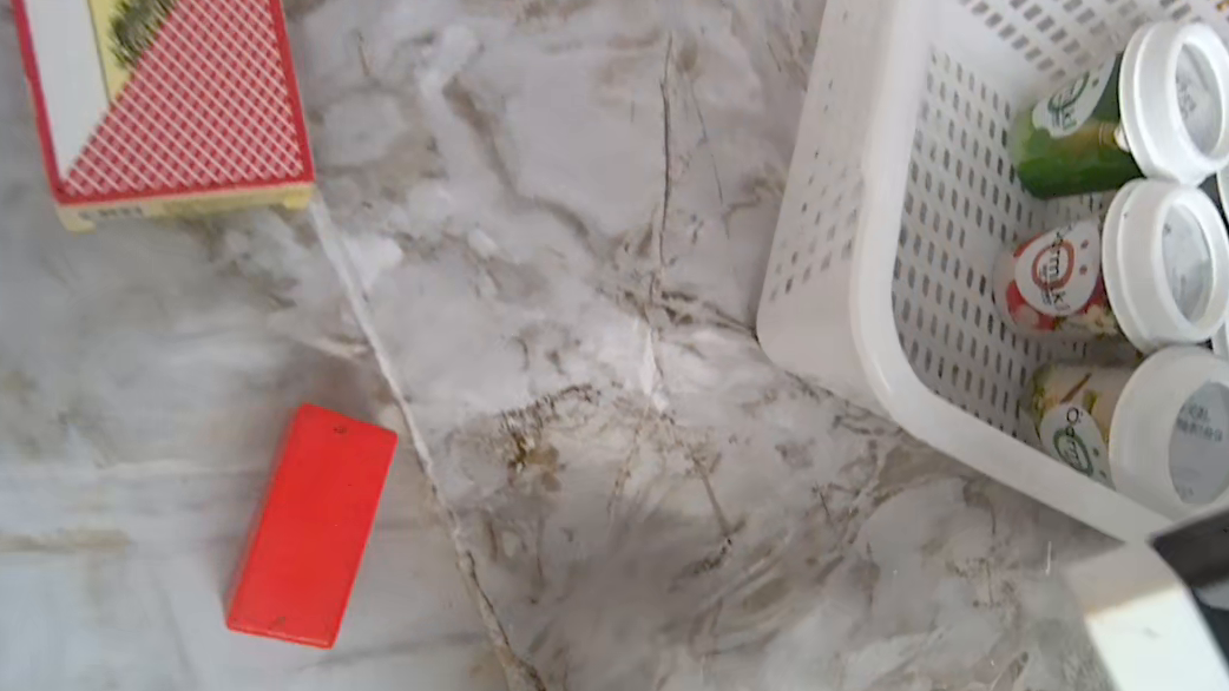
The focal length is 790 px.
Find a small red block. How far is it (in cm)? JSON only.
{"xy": [309, 538], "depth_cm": 21.2}
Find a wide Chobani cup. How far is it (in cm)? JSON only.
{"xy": [1158, 426], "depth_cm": 31.2}
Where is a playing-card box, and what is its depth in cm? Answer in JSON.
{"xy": [152, 32], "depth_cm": 21.4}
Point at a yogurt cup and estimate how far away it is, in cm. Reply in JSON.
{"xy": [1143, 116], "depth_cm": 33.8}
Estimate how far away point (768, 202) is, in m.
0.34
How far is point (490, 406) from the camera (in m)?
0.27
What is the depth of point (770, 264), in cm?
32.0
